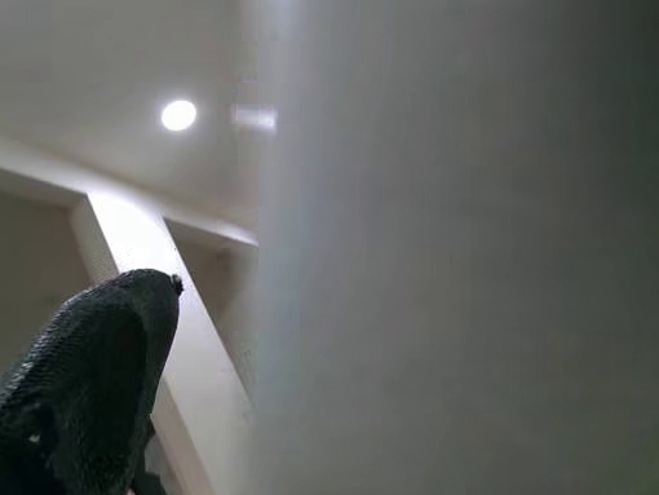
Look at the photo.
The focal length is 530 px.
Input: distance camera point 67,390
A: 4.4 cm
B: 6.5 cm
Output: B
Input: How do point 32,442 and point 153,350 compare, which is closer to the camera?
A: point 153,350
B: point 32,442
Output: B
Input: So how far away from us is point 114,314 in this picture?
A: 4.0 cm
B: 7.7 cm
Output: B
